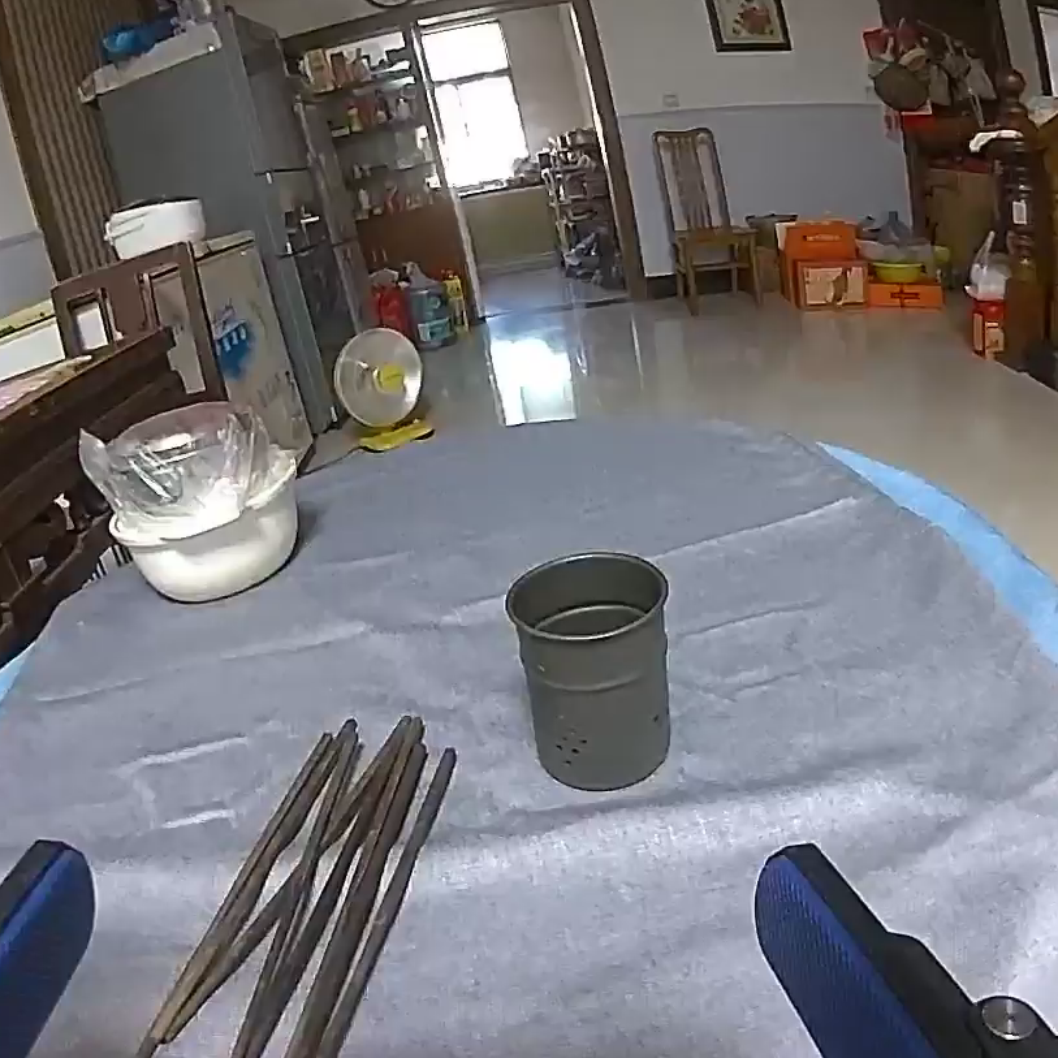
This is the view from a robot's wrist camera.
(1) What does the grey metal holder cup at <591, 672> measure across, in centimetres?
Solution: Approximately 7.0cm.
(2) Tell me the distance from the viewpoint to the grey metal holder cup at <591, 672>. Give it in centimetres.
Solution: Approximately 36.2cm.
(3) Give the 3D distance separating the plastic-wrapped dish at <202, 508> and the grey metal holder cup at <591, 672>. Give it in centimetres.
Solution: It's about 39.8cm.
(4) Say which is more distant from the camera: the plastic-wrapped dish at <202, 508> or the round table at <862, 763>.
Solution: The plastic-wrapped dish sits farther back.
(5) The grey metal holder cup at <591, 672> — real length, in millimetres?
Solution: Roughly 124mm at its longest.
